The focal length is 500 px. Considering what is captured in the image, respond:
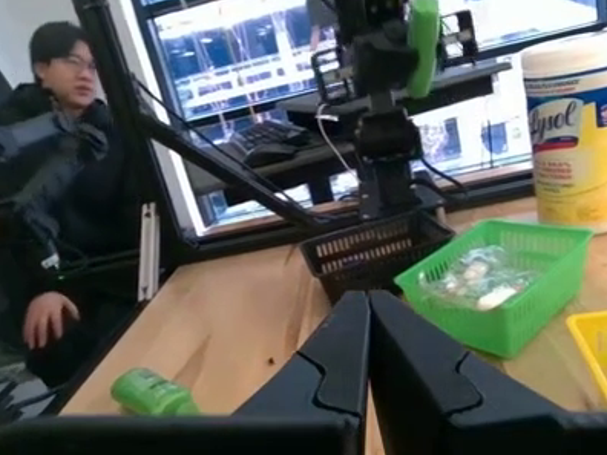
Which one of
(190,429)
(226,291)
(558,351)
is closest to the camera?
(190,429)

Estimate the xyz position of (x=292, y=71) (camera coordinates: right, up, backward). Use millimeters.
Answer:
(-78, 1115, -3553)

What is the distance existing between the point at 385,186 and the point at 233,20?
10.531 ft

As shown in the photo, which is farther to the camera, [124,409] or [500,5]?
[500,5]

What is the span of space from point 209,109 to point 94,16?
308.1 centimetres

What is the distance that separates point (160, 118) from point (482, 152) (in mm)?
2954

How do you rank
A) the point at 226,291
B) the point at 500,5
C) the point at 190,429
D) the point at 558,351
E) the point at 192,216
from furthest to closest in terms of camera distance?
the point at 500,5 > the point at 192,216 > the point at 226,291 > the point at 558,351 > the point at 190,429

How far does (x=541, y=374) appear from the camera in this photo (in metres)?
0.368

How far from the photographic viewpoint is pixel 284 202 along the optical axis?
796mm

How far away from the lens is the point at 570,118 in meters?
0.520

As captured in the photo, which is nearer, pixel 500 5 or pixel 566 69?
pixel 566 69

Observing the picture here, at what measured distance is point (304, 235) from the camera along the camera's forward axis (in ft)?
2.623

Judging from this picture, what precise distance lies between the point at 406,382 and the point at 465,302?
0.313 metres

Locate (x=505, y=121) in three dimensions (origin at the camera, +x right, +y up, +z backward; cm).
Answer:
(134.9, 70.7, -326.4)

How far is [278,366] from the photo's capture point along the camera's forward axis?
0.471 m

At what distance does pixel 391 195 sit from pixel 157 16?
11.331 feet

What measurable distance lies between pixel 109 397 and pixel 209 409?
0.124 metres

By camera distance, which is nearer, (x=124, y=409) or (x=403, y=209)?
(x=124, y=409)

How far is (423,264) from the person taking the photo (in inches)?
17.98

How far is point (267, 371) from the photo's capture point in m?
0.467

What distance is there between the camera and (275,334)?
1.740ft

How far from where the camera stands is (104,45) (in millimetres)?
730

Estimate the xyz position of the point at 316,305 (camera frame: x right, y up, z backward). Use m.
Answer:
(0.016, -0.089, -0.571)
